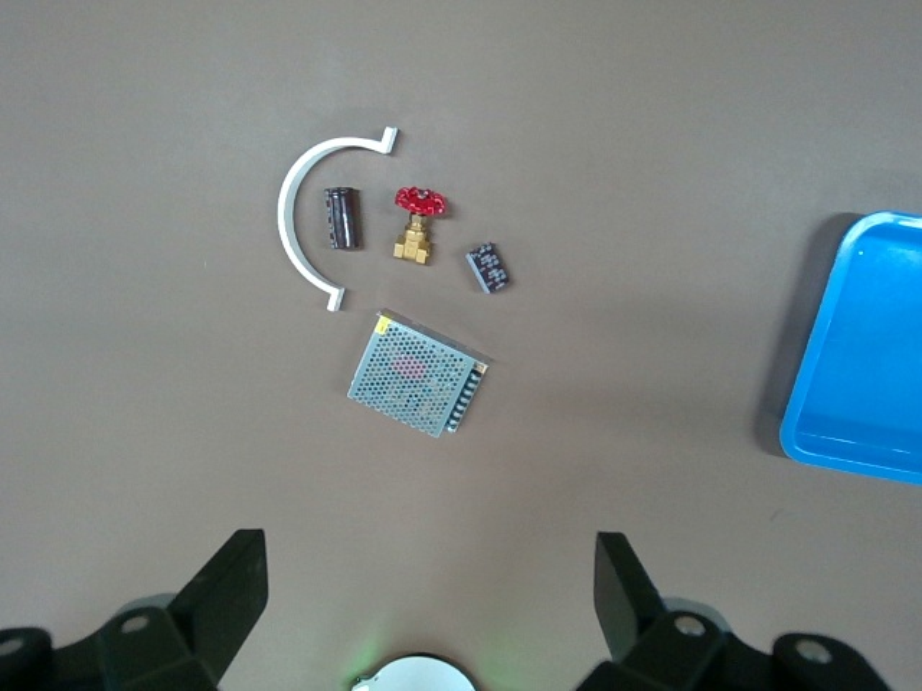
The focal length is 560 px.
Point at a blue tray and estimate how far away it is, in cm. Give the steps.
Position in the image: (853, 418)
Opposite edges: (851, 229), (851, 471)
Size in pixels = 471 - 229 = 242 px
Real size ≈ 25.0 cm
Depth = focal length * real size / size in pixels = 560 * 25.0 / 242 = 57.9 cm
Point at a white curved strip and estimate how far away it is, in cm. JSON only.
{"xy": [343, 143], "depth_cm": 56.1}
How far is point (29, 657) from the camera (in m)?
0.095
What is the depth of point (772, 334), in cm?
58.9
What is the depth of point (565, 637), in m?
0.693
